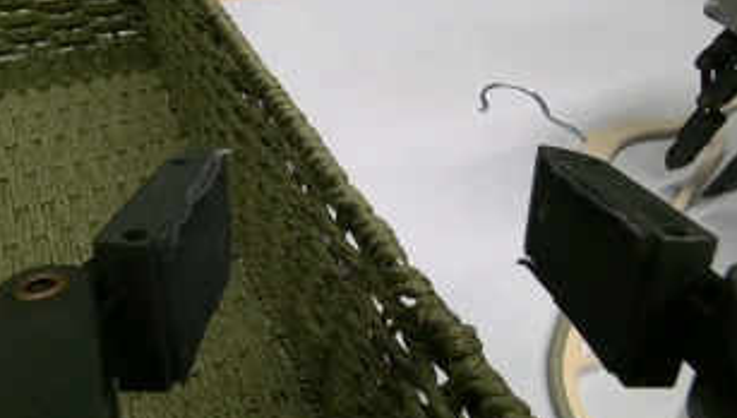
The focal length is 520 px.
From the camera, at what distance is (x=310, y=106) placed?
0.352 m

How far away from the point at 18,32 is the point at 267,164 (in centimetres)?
25.7

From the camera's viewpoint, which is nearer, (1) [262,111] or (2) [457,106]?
(1) [262,111]

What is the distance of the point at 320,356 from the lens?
0.616ft

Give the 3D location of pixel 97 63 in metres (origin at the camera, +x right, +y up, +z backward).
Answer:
(-0.187, 0.100, -0.347)

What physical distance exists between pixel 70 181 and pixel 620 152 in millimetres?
352

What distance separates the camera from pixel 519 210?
31.4 centimetres

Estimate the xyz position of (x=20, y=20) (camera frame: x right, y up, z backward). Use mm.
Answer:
(-224, 121, -319)

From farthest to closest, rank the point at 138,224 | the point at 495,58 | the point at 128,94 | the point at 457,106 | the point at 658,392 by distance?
the point at 495,58, the point at 457,106, the point at 128,94, the point at 658,392, the point at 138,224

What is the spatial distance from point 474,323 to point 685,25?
454mm

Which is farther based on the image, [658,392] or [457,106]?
[457,106]

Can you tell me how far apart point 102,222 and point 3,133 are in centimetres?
9.7

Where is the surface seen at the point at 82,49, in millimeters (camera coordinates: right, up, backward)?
(-201, 112, -352)

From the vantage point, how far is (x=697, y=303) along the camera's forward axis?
75 mm

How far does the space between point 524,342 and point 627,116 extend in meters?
0.233

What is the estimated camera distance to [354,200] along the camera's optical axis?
13.5 cm

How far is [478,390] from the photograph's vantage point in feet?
0.350

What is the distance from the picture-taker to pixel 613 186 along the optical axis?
0.090 metres

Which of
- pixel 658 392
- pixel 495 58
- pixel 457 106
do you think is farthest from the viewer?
pixel 495 58

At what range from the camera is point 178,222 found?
0.078m

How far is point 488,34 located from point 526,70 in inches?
2.27

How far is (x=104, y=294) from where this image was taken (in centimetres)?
7.2

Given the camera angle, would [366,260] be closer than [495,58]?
Yes
